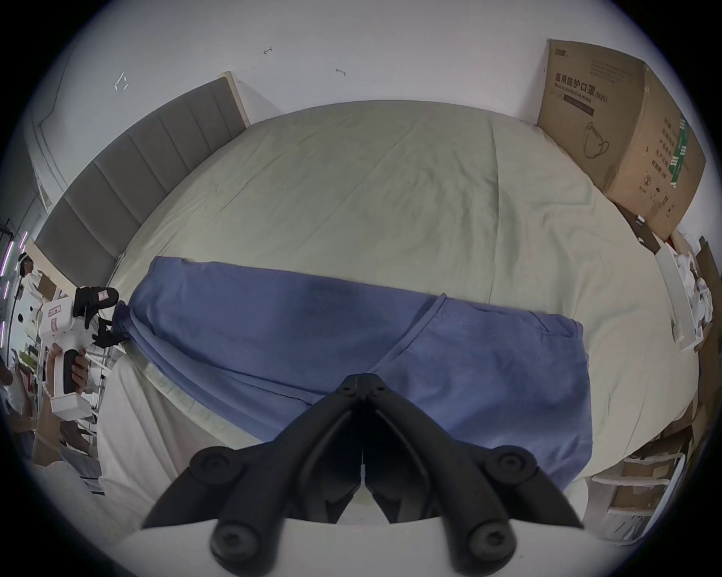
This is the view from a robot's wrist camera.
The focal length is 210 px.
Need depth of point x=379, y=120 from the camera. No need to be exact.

51 centimetres.

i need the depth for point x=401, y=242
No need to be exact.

24 centimetres.

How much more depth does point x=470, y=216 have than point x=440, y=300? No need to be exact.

7 centimetres.

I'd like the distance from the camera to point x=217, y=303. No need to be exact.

23 centimetres.

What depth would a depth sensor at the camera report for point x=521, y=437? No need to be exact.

11 centimetres.

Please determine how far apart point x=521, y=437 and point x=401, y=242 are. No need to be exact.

23 centimetres.

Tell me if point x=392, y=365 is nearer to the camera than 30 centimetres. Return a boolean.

True

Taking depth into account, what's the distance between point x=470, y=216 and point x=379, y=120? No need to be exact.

49 centimetres.

